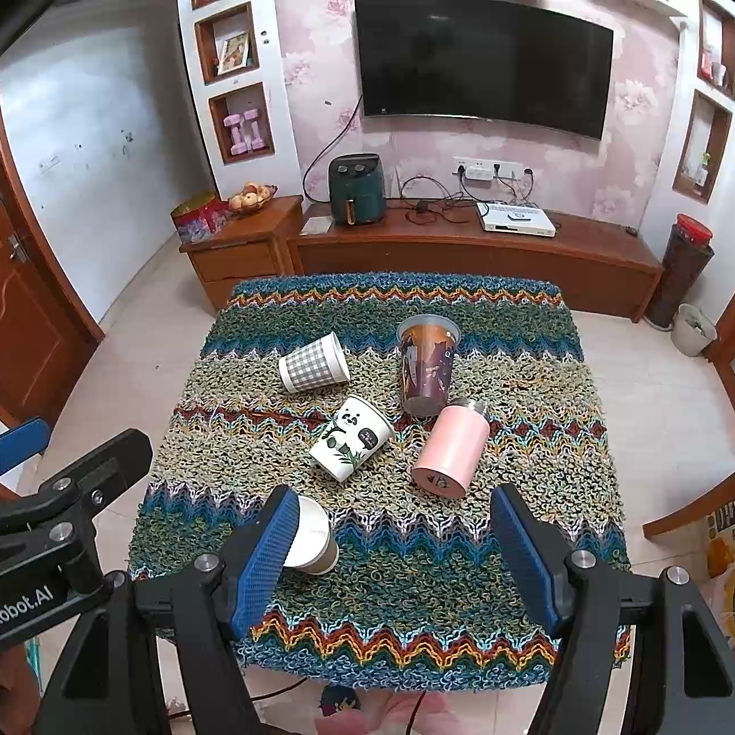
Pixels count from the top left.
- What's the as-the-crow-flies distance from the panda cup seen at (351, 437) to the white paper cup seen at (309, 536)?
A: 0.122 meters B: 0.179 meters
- A
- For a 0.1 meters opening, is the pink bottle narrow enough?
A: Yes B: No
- A
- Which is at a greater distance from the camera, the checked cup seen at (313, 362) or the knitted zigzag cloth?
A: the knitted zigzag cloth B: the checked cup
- B
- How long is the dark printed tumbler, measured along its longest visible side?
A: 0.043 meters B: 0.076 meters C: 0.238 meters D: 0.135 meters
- D
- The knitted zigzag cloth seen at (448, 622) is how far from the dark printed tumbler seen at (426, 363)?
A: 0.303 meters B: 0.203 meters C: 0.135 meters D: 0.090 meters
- A
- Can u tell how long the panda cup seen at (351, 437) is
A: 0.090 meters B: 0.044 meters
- A
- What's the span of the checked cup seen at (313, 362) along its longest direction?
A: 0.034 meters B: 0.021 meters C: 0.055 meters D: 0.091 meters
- D
